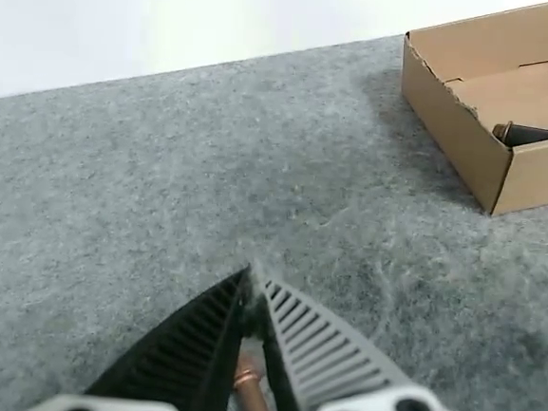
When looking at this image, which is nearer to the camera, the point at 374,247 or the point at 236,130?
the point at 374,247

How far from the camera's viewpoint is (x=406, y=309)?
0.724 ft

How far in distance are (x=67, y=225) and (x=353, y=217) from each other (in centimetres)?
19.7

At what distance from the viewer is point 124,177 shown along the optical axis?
32.9cm

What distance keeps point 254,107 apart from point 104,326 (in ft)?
0.716

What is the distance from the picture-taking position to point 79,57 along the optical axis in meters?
0.430

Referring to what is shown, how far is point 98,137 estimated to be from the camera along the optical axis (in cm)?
37.3

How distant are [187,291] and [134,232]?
6.8cm

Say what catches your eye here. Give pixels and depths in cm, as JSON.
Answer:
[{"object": "copper bolt", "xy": [250, 387], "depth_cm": 19.5}, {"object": "box", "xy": [466, 126], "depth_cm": 25.9}]

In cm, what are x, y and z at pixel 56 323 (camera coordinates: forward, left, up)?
(24.4, 12.3, -6.7)

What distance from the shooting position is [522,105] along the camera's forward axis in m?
0.323

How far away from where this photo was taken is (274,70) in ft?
1.358

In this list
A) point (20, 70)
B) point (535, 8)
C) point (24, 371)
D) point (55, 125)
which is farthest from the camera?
point (20, 70)

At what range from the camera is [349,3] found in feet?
1.344

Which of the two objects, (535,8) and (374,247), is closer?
(374,247)

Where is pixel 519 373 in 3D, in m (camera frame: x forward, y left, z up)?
(0.191, -0.110, -0.075)

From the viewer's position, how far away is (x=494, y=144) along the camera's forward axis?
0.775 feet

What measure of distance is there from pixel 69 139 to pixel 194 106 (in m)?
0.111
